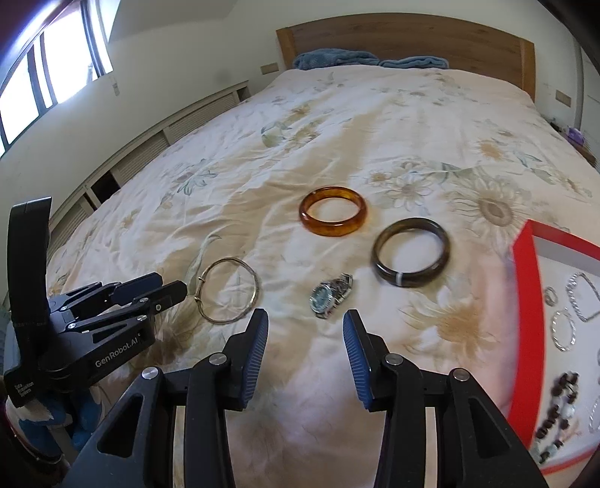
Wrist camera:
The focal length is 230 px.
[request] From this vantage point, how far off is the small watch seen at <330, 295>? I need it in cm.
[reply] approximately 18.7 cm
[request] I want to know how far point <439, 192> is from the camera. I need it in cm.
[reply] approximately 22.4 cm
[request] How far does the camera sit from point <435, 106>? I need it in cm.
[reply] approximately 46.8 cm
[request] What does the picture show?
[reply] Black robot grippers are over a bed with a floral cover, where bangles and a watch lie beside a red-edged tray of jewellery.
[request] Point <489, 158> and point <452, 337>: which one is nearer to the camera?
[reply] point <452, 337>
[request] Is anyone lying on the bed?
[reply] No, nobody is.
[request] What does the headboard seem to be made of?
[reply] It seems to be made of wood.
